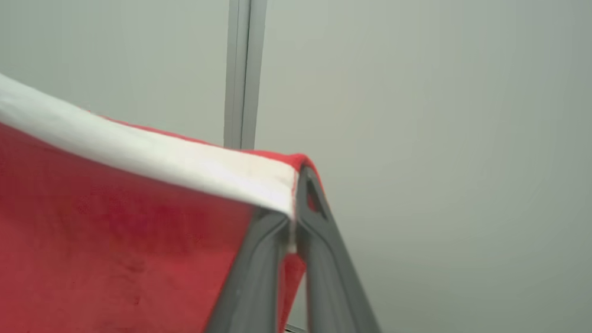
Prompt: which of the surface at x=197, y=115 and the surface at x=275, y=6 does the camera see from farther away
Response: the surface at x=197, y=115

Prompt: which of the surface at x=503, y=263 and the surface at x=530, y=162 does the camera see from farther away
Response: the surface at x=503, y=263

Prompt: In this picture, how far from the camera is the surface at x=305, y=29?
Response: about 49.1 cm

